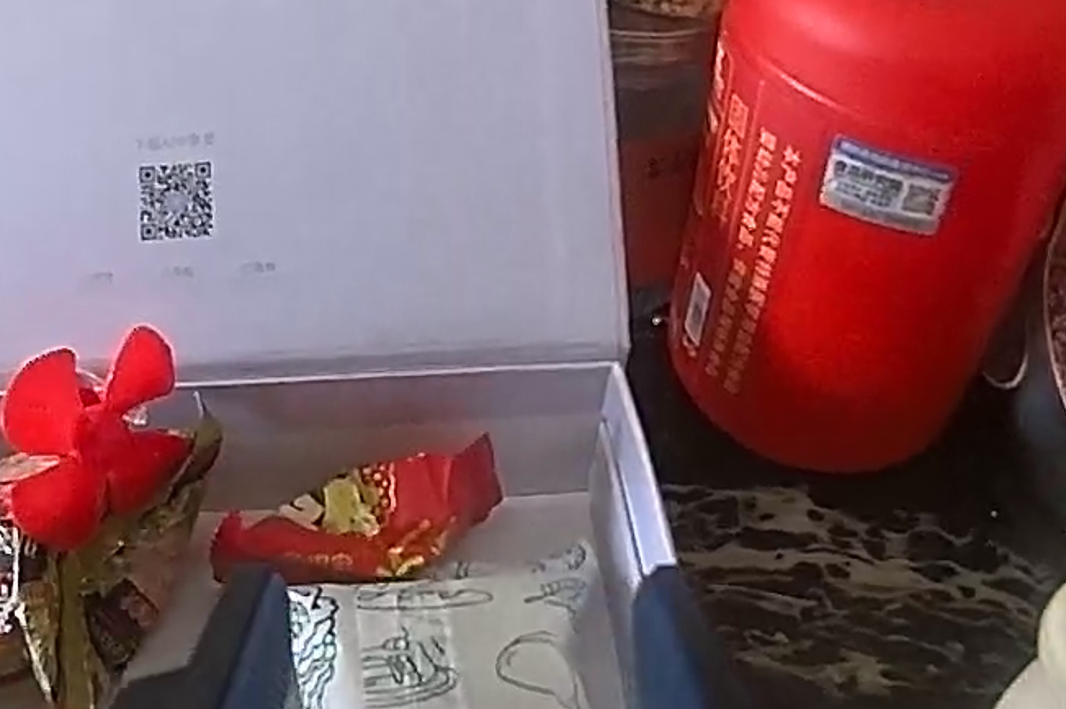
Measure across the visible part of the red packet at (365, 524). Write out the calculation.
True span ≈ 7.4 cm
Opposite edges: (213, 562), (501, 492)
Apparent span = sqrt((501 - 213)^2 + (562 - 492)^2) = 296 px
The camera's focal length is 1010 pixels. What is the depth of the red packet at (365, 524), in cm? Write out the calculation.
Distance = focal length * true span / apparent span = 1010 * 7.4 / 296 = 25.2 cm
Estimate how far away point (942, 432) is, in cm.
30.0
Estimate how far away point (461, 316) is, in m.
0.248
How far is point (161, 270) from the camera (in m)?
0.245
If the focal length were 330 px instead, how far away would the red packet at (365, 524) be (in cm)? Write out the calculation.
Distance = focal length * true span / apparent span = 330 * 7.4 / 296 = 8.2 cm
